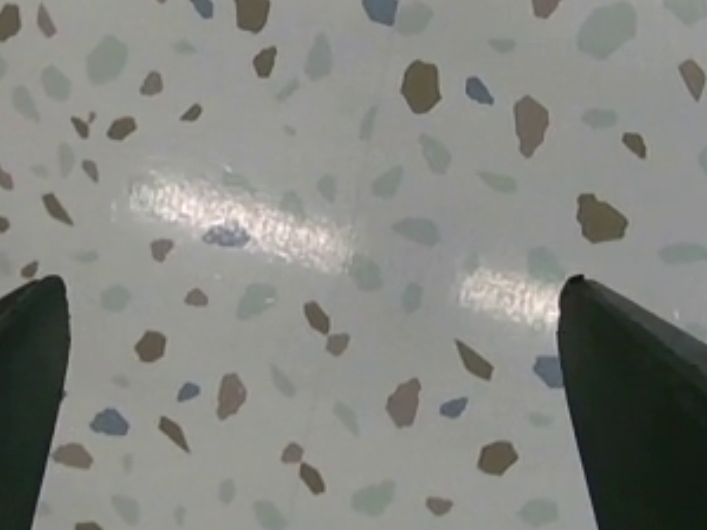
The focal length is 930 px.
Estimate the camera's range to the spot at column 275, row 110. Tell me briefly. About 34.9 cm.
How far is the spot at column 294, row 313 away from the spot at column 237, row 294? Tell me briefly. Approximately 2.5 cm.
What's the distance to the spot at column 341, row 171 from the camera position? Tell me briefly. 34.7 cm or so.
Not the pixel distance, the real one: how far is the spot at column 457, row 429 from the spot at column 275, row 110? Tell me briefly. About 13.8 cm apart.
